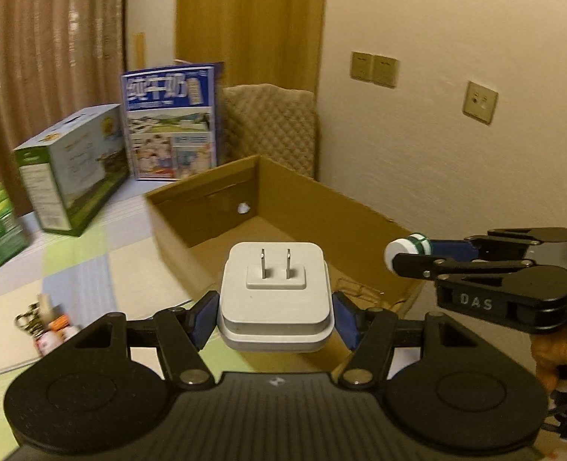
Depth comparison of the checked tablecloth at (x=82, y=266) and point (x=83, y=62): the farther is point (x=83, y=62).
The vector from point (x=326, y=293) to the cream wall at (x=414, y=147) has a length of 72 centimetres.
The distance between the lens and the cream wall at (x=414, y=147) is 71 centimetres.
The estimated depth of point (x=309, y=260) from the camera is 15 centimetres.
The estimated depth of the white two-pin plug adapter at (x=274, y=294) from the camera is 13 centimetres.
